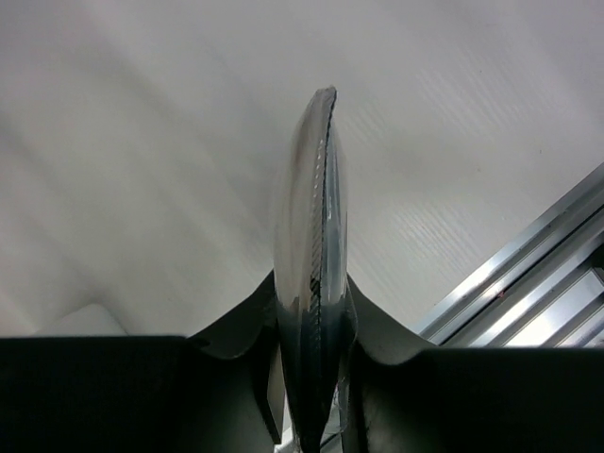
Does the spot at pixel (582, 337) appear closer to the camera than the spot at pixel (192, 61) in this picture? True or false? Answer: False.
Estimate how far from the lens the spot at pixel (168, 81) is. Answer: 246 millimetres.
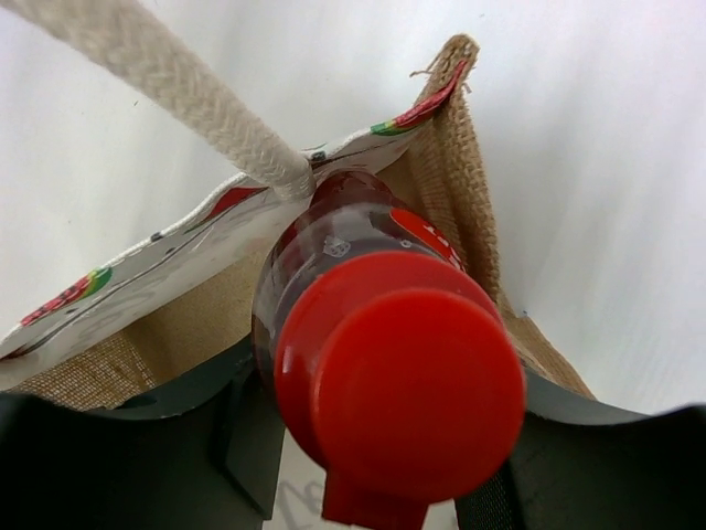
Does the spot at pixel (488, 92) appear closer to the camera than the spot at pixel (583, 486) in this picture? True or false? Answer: False.
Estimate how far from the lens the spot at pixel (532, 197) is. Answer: 248 millimetres.
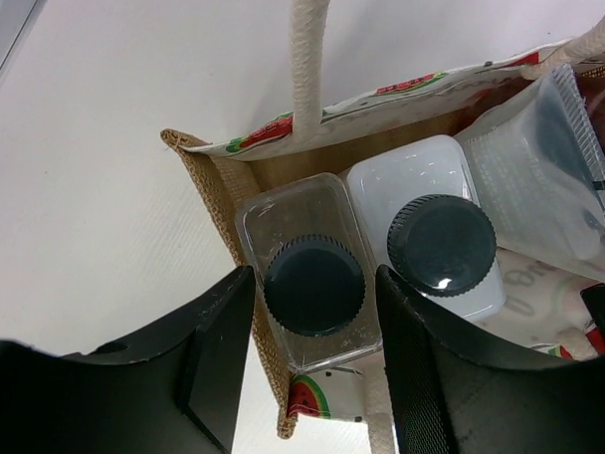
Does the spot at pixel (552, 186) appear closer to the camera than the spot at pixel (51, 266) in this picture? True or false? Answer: True.
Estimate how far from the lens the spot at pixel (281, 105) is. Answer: 299 millimetres.
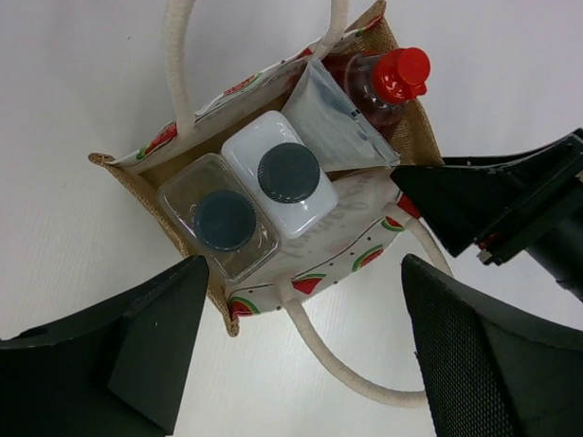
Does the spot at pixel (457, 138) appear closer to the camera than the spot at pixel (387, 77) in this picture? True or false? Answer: False.
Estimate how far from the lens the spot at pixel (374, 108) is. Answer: 229 millimetres.
